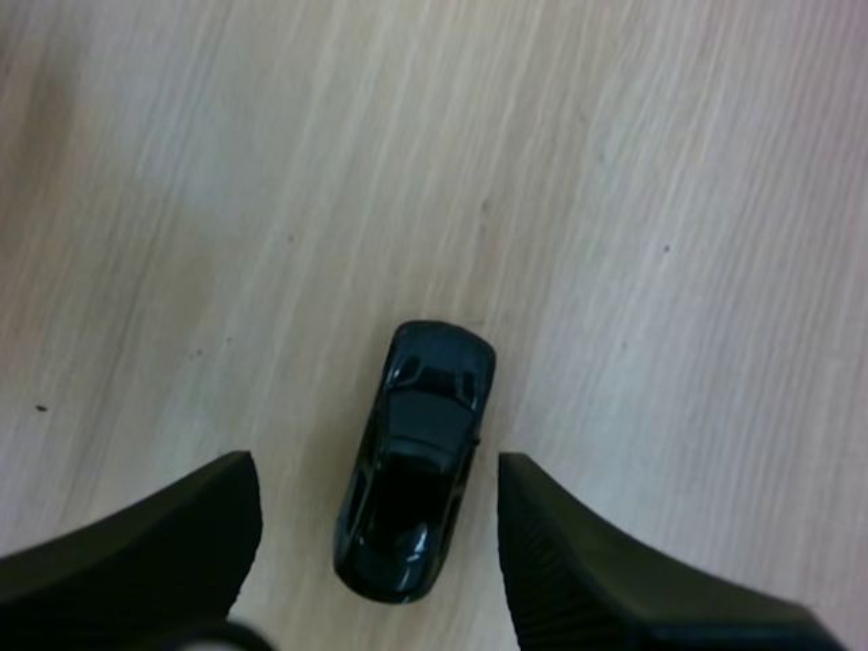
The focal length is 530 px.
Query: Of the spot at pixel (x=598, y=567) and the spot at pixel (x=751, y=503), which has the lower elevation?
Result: The spot at pixel (x=751, y=503)
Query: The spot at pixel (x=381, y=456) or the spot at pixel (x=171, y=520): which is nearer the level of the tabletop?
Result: The spot at pixel (x=381, y=456)
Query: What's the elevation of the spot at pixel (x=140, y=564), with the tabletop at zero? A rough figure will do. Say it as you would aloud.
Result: Sixty-two millimetres
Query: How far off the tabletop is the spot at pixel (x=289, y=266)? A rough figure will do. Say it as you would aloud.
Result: Zero millimetres
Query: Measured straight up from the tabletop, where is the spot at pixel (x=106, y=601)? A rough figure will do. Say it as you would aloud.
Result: Sixty-nine millimetres
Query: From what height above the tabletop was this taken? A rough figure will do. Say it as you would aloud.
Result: One hundred forty-four millimetres
